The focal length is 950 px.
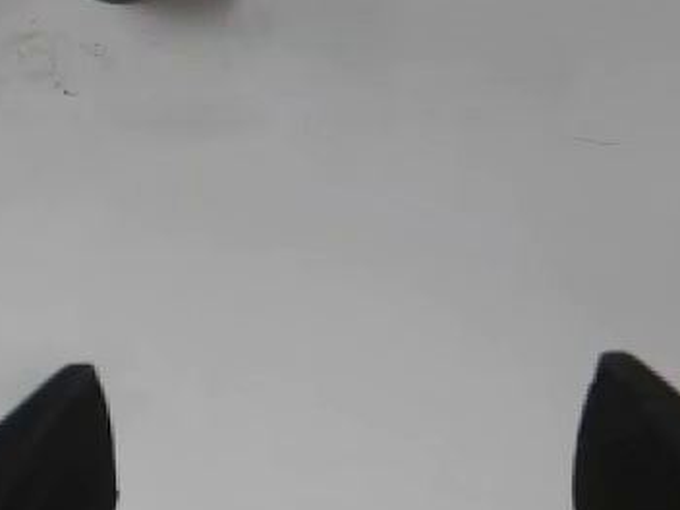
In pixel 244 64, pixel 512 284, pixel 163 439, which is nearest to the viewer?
pixel 163 439

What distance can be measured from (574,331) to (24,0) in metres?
0.314

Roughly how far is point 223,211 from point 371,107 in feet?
0.323

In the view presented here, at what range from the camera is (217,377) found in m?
0.362

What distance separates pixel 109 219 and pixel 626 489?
328 mm

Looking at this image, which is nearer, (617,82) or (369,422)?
(369,422)

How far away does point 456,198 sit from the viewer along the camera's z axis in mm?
430

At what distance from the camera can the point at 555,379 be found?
0.375 meters

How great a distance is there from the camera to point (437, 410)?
36.2cm

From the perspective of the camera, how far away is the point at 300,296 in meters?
0.388

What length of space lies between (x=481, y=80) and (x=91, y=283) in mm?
222

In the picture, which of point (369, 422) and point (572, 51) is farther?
point (572, 51)

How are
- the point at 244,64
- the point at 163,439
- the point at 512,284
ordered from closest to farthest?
the point at 163,439 → the point at 512,284 → the point at 244,64

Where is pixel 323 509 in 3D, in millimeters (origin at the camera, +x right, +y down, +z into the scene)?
(-6, 89, 333)

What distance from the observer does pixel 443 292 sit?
39.6 centimetres

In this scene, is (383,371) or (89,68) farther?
(89,68)

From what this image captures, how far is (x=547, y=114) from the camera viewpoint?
1.541ft

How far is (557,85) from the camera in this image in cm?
48.4

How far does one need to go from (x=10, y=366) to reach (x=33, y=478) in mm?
279

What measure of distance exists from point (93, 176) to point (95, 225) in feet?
0.090

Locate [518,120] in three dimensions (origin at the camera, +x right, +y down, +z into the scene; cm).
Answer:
(8.8, -6.6, 46.5)

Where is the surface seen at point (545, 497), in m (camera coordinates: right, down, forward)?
(0.074, 0.088, 0.344)

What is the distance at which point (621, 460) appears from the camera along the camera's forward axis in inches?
4.14
